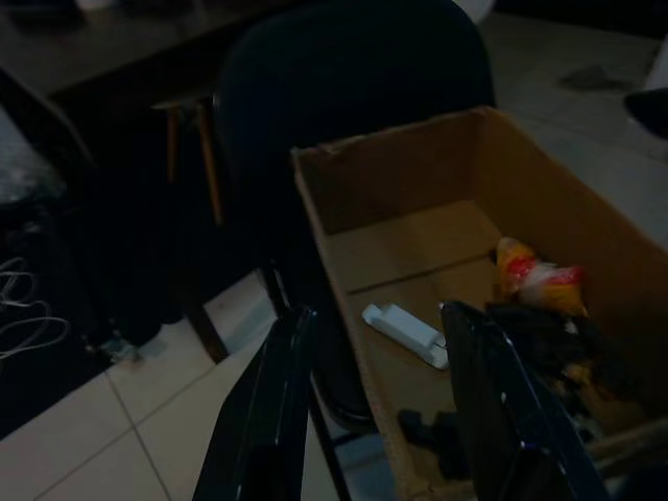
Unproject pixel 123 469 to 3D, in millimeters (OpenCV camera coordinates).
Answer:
(-437, 439, 848)

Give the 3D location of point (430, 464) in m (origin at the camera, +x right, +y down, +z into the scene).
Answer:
(0.093, 0.221, 0.437)

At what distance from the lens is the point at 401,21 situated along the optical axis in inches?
22.99

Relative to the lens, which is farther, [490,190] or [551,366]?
[490,190]

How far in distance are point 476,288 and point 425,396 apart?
178mm

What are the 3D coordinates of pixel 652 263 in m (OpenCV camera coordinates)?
(0.297, 0.012, 0.403)

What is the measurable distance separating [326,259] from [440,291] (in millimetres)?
237

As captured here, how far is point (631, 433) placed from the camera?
0.304 metres

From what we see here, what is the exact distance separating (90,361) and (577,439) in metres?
1.174

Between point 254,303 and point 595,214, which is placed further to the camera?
point 254,303

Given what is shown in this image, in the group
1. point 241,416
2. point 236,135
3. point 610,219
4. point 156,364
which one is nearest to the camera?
point 241,416

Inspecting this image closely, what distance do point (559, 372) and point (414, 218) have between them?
324mm

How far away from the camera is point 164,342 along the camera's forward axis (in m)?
1.040

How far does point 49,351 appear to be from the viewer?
104.5 centimetres

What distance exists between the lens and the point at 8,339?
106.9 centimetres

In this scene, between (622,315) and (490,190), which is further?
(490,190)

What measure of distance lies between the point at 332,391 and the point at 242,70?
0.414m

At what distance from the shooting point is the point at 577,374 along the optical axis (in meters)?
0.470

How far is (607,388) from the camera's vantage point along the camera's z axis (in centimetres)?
47.6

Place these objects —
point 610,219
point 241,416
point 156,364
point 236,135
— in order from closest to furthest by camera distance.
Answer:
1. point 241,416
2. point 610,219
3. point 236,135
4. point 156,364

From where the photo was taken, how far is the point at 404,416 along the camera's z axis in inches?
17.92

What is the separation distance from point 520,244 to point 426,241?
0.149 meters

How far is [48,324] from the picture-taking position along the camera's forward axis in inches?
43.17
